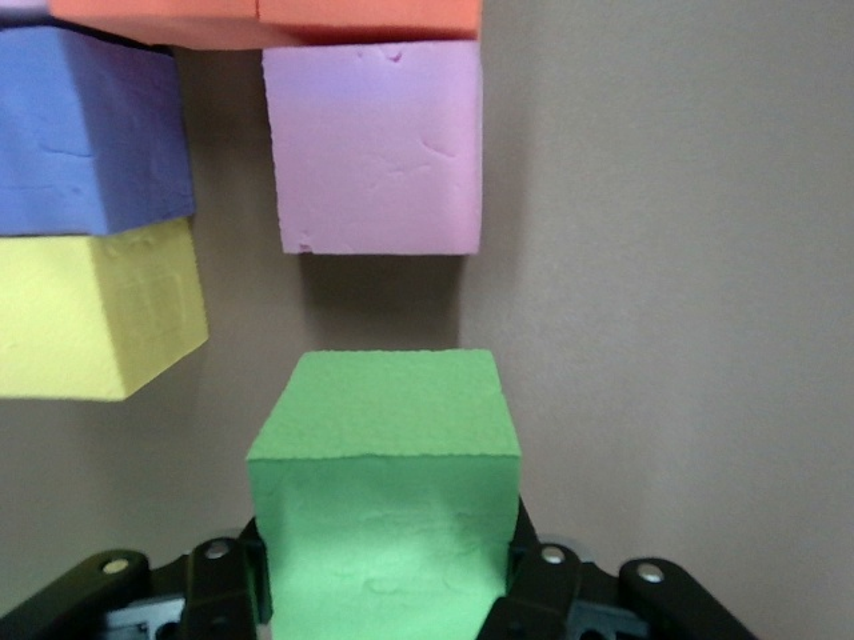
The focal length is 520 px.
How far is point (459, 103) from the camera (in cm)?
14.7
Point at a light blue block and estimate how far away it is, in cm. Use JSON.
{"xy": [94, 143], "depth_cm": 16.0}
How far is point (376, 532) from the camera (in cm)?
11.6
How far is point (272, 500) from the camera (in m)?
0.11
